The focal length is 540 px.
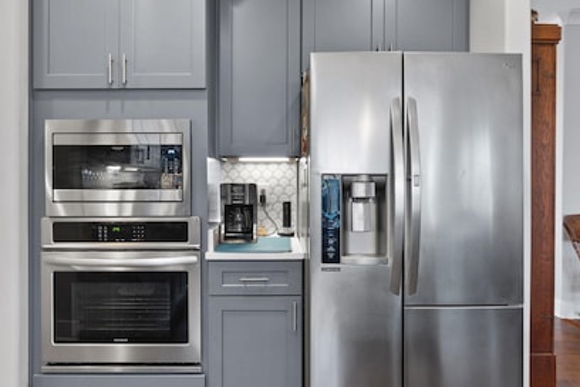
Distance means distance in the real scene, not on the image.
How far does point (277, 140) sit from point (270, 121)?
116 mm

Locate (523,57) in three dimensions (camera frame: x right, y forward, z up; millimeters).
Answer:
(1113, 2588, 649)

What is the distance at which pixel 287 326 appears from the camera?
278 centimetres

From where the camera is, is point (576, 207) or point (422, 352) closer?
point (422, 352)

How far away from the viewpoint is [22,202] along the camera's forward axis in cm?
262

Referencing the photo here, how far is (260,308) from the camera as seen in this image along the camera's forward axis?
2780mm

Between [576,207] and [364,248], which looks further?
[576,207]

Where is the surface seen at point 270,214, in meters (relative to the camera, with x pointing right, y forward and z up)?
(-0.13, 3.49, -0.13)

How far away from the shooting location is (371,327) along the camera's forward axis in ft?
7.99

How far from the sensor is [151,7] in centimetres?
269

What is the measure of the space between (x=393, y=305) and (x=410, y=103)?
895 mm

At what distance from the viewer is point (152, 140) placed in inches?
106

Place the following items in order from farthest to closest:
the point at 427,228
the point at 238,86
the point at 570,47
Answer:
the point at 570,47 → the point at 238,86 → the point at 427,228

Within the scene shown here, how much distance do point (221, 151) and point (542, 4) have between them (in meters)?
3.46

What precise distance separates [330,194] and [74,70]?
144 cm

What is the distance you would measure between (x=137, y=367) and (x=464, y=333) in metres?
1.60

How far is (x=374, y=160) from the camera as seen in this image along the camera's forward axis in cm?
241

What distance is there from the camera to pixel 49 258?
2670 mm

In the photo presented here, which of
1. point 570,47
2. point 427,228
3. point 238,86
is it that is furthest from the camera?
point 570,47

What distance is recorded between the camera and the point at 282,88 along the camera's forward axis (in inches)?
124

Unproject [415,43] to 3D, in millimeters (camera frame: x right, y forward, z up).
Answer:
(736, 3160, 881)

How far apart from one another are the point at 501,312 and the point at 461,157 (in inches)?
28.1
